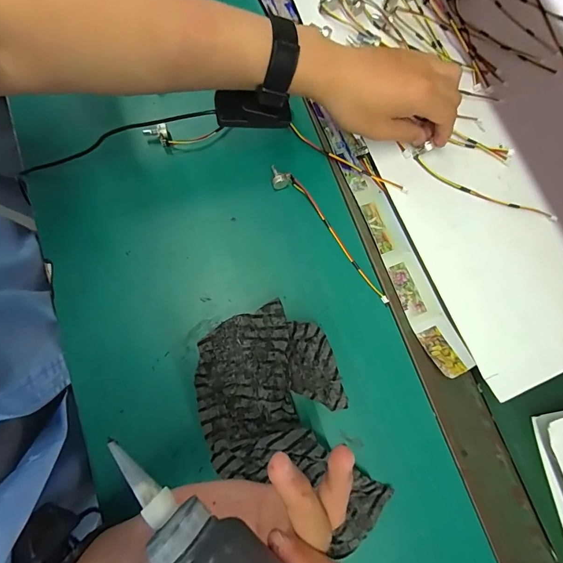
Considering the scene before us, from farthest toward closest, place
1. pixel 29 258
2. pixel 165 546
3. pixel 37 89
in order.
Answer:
pixel 29 258 > pixel 37 89 > pixel 165 546

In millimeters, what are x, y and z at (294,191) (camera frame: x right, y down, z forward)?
(14, -95, 373)

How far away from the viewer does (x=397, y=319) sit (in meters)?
0.363

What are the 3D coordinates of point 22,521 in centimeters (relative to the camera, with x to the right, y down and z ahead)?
(-16.3, 14.9, 24.1)

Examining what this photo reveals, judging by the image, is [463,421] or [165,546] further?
[463,421]

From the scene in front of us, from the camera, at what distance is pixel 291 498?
7.45 inches

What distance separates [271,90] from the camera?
28.0 cm

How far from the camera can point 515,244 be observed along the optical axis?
36.4cm

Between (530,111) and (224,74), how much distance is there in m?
0.335

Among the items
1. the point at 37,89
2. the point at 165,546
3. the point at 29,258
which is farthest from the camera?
the point at 29,258

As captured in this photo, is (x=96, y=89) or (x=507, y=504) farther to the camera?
(x=507, y=504)

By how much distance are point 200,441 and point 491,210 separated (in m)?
0.352

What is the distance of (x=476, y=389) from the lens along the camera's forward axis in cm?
35.6

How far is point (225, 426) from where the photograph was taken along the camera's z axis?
1.077 ft

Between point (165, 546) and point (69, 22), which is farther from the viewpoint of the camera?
point (69, 22)

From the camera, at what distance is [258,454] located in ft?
1.054

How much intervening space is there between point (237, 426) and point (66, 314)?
0.195m

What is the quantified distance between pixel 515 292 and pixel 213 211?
1.018 ft

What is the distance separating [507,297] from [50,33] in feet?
1.401

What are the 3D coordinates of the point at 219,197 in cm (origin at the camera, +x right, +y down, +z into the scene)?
(-6.5, -8.9, 37.5)

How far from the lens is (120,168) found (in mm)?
371

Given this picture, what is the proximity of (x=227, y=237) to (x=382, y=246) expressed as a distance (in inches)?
6.14

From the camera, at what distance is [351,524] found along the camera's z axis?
0.322 metres
